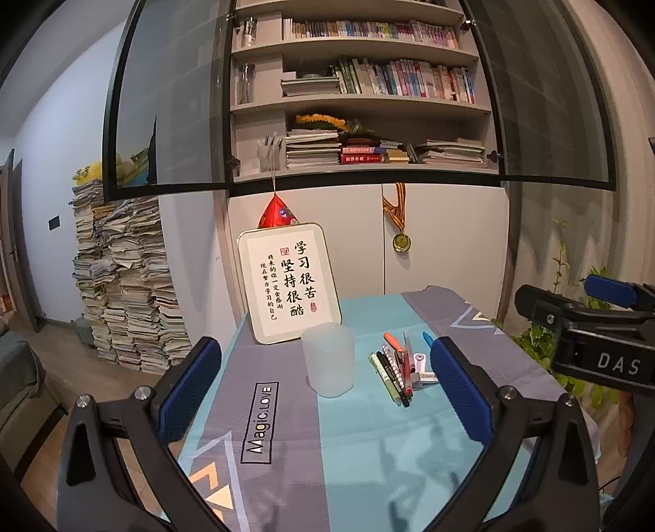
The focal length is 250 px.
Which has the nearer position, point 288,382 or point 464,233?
point 288,382

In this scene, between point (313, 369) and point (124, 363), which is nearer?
point (313, 369)

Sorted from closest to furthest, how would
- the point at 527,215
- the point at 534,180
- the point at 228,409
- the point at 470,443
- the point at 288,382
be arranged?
the point at 470,443
the point at 228,409
the point at 288,382
the point at 534,180
the point at 527,215

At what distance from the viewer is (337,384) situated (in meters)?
0.34

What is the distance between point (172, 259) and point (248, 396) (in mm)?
650

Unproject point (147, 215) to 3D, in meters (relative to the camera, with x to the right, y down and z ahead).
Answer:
(-0.728, -0.206, 0.803)

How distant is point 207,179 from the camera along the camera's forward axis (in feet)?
2.20

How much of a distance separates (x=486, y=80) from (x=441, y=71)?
0.21 metres

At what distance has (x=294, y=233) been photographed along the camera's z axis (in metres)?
0.55

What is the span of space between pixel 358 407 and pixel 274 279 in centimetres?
30.6

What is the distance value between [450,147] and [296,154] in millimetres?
605

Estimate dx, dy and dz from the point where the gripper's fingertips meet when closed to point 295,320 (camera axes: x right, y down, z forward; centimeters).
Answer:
(-6.9, 7.6, 38.1)

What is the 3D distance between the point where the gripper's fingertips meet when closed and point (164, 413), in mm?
91

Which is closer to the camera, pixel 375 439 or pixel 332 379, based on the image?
pixel 375 439

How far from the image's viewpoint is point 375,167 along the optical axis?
0.77 metres

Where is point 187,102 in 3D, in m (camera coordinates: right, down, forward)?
(-0.399, -0.465, 0.513)

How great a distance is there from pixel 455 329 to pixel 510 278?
2.150ft

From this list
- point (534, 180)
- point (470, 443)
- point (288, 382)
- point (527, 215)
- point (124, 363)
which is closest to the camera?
point (470, 443)

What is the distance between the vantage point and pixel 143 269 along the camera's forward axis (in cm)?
87.5

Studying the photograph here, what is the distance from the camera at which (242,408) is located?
0.32 metres

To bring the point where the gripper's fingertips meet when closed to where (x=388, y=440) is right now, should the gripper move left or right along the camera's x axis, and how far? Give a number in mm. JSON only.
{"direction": "right", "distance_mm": 75}

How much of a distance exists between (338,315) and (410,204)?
477 mm

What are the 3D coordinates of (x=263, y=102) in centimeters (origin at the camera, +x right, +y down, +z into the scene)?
(-22.5, -56.8, 71.4)

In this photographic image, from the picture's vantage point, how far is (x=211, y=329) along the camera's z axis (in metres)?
0.86

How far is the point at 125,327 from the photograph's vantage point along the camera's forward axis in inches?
38.38

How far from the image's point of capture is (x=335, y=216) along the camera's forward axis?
31.52 inches

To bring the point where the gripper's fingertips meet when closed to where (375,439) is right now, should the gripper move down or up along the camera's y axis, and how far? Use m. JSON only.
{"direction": "down", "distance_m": 0.183}
